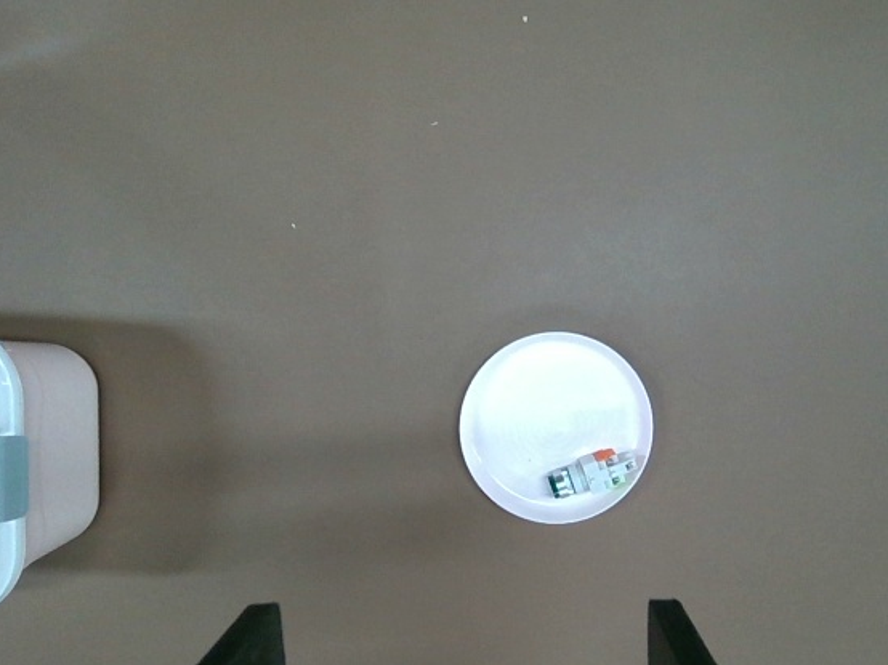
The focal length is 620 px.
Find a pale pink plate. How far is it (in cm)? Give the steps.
Pixel: (544, 399)
Edge pixels: (459, 428), (653, 428)
Span in the image = 653 − 459 = 194 px
Real span ≈ 18.6 cm
Depth = focal length × real span ÷ span in the image = 620 × 18.6 ÷ 194 = 59.4 cm
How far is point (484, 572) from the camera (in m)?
0.622
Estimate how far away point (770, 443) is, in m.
0.606
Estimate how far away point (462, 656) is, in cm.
63.0
